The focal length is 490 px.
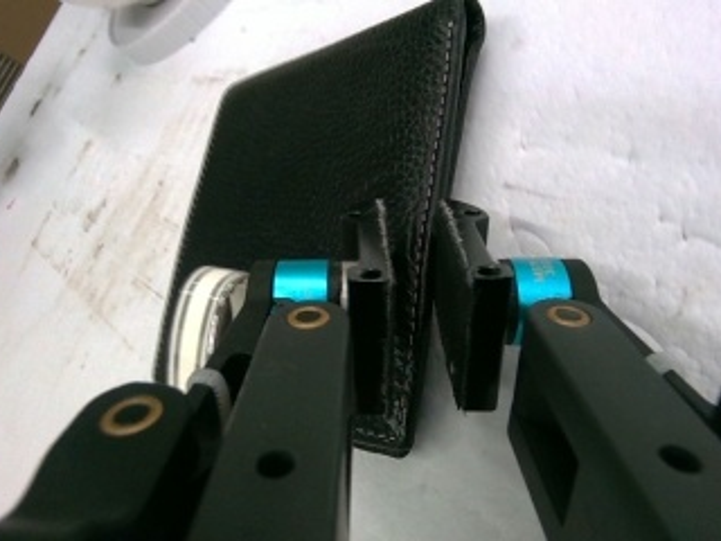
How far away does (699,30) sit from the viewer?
0.10 metres

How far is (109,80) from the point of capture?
1.097 ft

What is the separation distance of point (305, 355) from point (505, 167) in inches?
2.96

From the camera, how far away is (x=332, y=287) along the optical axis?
0.300 feet

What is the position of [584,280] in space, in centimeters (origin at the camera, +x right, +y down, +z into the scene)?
(3.8, 0.2, 8.3)

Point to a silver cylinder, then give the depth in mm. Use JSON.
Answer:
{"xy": [192, 314], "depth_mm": 90}

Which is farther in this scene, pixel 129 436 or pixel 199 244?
pixel 199 244

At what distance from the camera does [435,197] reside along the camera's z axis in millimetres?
103

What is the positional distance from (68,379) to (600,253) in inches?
8.52

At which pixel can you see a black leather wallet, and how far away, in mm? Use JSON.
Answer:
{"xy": [334, 136], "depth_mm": 129}

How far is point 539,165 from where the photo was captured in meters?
0.11

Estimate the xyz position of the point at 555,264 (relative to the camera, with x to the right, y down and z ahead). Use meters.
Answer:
(0.033, -0.001, 0.083)

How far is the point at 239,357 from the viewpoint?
0.08m

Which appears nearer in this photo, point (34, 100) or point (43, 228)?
point (43, 228)

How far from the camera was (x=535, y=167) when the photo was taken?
0.11 metres

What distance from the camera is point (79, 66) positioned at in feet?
1.30

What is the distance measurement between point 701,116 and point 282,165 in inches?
3.97

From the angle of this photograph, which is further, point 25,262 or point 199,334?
point 25,262
